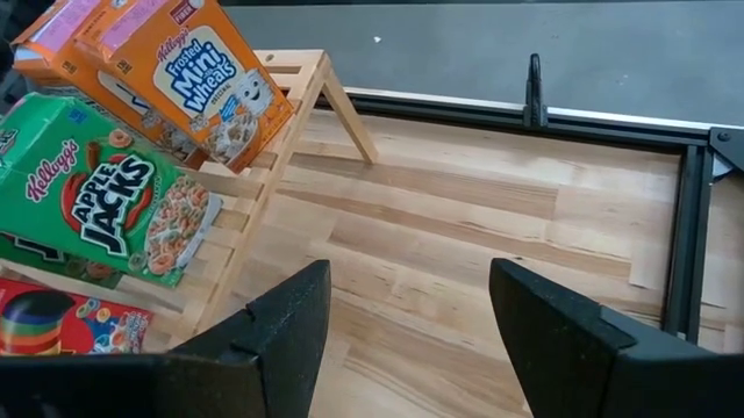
Query: Bucketing x into two bins where bin 0 is the left half, which does the orange box at (169, 44) fall in, column 0 or column 1?
Result: column 0
Query: If the photo were rotated a quarter turn clockwise, would the red cereal box at (55, 323) end up nearer the bottom or top?
Result: top
